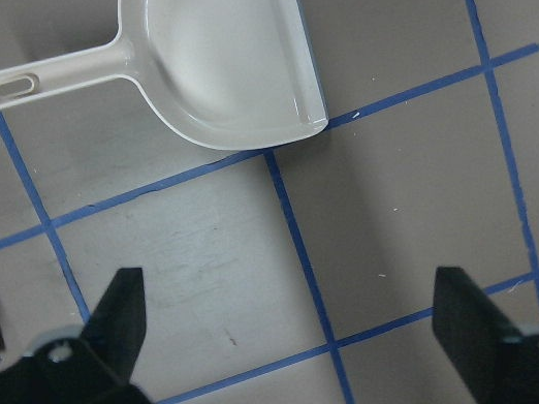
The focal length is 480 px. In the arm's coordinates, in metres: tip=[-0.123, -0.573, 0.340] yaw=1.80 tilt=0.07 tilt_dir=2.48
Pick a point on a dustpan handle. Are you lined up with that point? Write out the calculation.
Dustpan handle: pixel (0, 89)
Where the gripper would land: (256, 145)
Error right in the picture ≈ -0.210 m
Error up in the picture ≈ 0.058 m
Picture right, in the arm's axes = (cos(yaw), sin(yaw)) = (cos(1.80), sin(1.80)) = (-0.227, 0.974)
Picture up, in the arm's axes = (-sin(yaw), cos(yaw)) = (-0.974, -0.227)
Move = error right · picture right + error up · picture up = -0.210 · (-0.227, 0.974) + 0.058 · (-0.974, -0.227) = (-0.009, -0.218) m
Target = tip + move = (-0.123, -0.573) + (-0.009, -0.218) = (-0.132, -0.791) m
Distance to move = √((-0.009)² + (-0.218)²) = 0.218 m
Lined up (within 0.02 m)? 0.218 ≥ 0.02, so no
